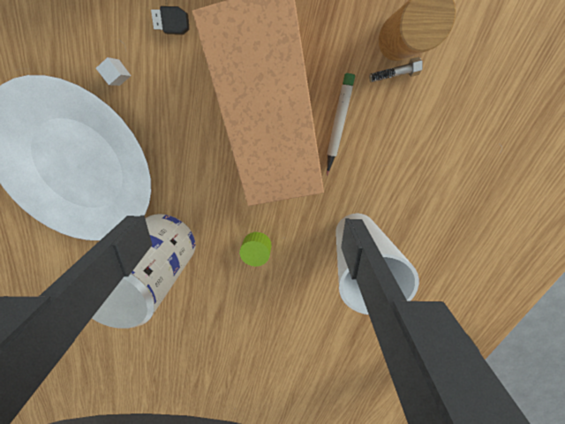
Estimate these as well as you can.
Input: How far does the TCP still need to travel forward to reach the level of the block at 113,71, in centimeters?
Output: about 15.1 cm
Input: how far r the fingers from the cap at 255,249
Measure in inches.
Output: about 6.5 in
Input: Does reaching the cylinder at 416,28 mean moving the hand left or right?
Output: right
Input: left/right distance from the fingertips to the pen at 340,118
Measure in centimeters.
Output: right: 7.6 cm
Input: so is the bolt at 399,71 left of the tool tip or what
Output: no
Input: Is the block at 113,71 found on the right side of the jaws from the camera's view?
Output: no
